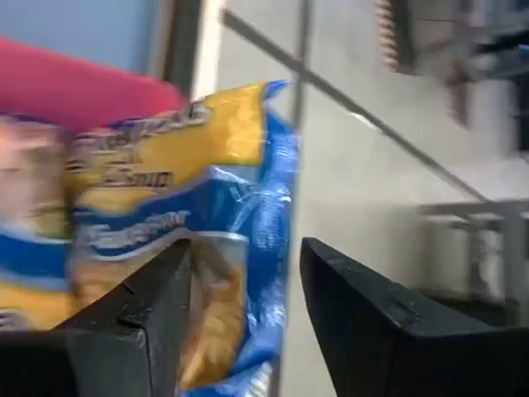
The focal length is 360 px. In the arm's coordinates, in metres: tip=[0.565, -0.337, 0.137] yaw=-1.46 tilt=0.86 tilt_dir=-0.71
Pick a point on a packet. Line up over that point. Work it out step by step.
Packet: at (182, 174)
Where the gripper would land: (255, 257)
Error right in the picture ≈ -0.016 m
Error up in the picture ≈ 0.026 m
Picture right, in the arm's axes = (cos(yaw), sin(yaw)) = (cos(-1.46), sin(-1.46)) = (0.111, -0.994)
Picture up, in the arm's axes = (-sin(yaw), cos(yaw)) = (0.994, 0.111)
Move = error right * picture right + error up * picture up = -0.016 * (0.111, -0.994) + 0.026 * (0.994, 0.111) = (0.024, 0.019) m
New position = tip + move = (0.565, -0.337) + (0.024, 0.019) = (0.589, -0.318) m
Length of the move = sqrt(0.024^2 + 0.019^2) = 0.031 m
Lined up before moving (within 0.02 m)? 0.031 >= 0.02, so no
